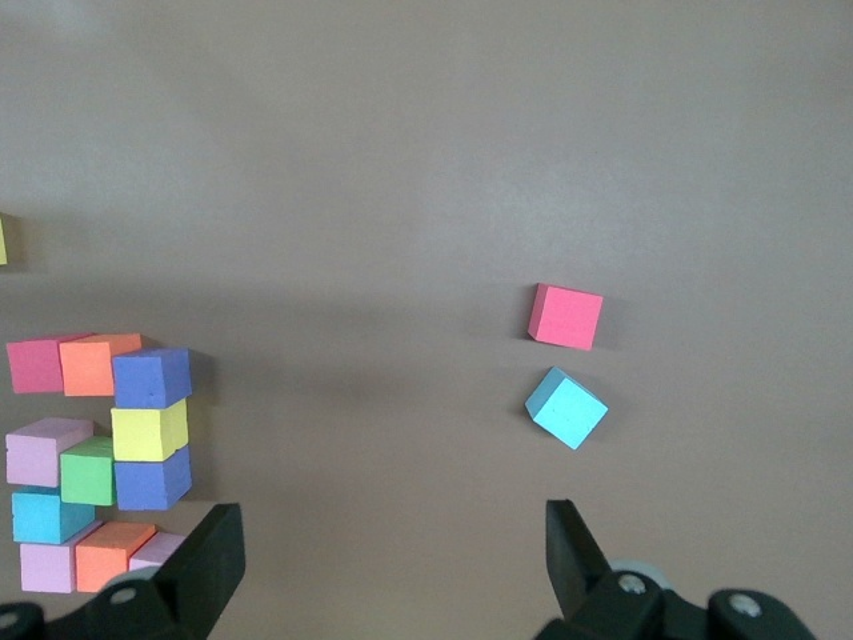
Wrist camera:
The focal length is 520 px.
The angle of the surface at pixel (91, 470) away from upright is 88 deg.
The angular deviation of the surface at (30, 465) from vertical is 90 deg.
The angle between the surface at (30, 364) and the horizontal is 1 deg.
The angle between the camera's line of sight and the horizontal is 82 deg.
